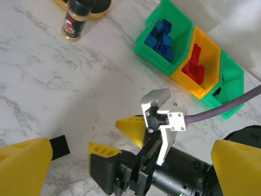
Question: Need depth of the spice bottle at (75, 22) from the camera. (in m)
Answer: It's about 0.291 m away.

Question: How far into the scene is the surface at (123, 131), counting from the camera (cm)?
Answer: 28.4 cm from the camera.

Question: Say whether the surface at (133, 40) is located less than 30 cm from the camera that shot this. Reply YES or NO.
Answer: NO

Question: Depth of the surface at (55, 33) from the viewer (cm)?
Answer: Roughly 32.8 cm from the viewpoint.

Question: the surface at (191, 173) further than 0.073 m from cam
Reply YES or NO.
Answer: YES

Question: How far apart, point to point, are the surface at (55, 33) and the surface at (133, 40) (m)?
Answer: Estimated: 0.196 m.

